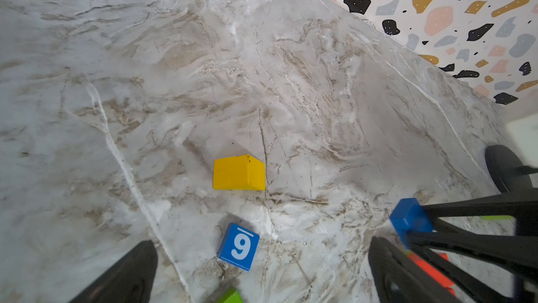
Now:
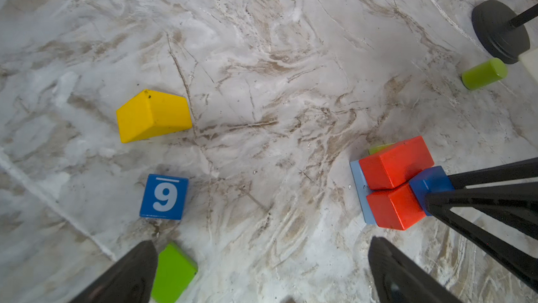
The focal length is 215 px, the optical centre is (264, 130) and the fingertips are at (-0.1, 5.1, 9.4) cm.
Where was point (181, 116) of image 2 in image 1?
[261, 179]
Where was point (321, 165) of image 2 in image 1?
[357, 253]
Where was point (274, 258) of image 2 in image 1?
out of view
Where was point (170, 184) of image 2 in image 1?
[246, 236]
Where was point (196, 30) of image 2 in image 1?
[280, 111]
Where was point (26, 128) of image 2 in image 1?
[151, 157]
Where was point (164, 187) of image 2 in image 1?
[242, 238]
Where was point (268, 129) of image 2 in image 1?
[320, 208]
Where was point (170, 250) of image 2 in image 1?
[236, 297]
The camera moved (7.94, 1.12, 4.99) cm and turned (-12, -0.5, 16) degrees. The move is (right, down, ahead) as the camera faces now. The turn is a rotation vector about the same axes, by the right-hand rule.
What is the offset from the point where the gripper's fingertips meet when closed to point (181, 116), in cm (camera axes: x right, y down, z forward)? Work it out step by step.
Match in image 1: (261, 179)
Lens distortion: small
Without the rotation = (261, 179) rotated by (12, 0.5, -16) degrees = (270, 132)
Disparity in x = 270 - 181 = 89 px
Pixels from centre = 270 - 264 = 6 px
Depth = (focal length * move right - pixels from centre * move ahead) / disparity = (215 * 7.94 - 6 * 4.99) / 89 = (1707.1 - 29.94) / 89 = 1677.16 / 89 = 18.8 cm
Right of the camera = (x - centre x) * depth / focal length = (181 - 264) * 18.8 / 215 = -7.3 cm
Down from the camera = (y - centre y) * depth / focal length = (116 - 130) * 18.8 / 215 = -1.2 cm
Offset = (right, down, depth) - fingertips = (-7.3, -1.2, 18.8) - (-0.1, 5.1, 9.4) = (-7.2, -6.3, 9.4) cm
Between the fingers? no
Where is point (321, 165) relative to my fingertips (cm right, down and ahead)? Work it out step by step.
Match in image 1: (357, 253)
Lens distortion: small
Without the rotation = (357, 253) rotated by (12, 0.5, -16) degrees = (374, 172)
Disparity in x = 374 - 321 = 53 px
Pixels from centre = 374 - 264 = 110 px
Depth = (focal length * move right - pixels from centre * move ahead) / disparity = (215 * 7.94 - 110 * 4.99) / 53 = (1707.1 - 548.9) / 53 = 1158.2 / 53 = 21.9 cm
Right of the camera: about 5.8 cm
Down from the camera: about 3.3 cm
Offset = (right, down, depth) - fingertips = (5.8, 3.3, 21.9) - (-0.1, 5.1, 9.4) = (5.9, -1.8, 12.5) cm
Between the fingers? no
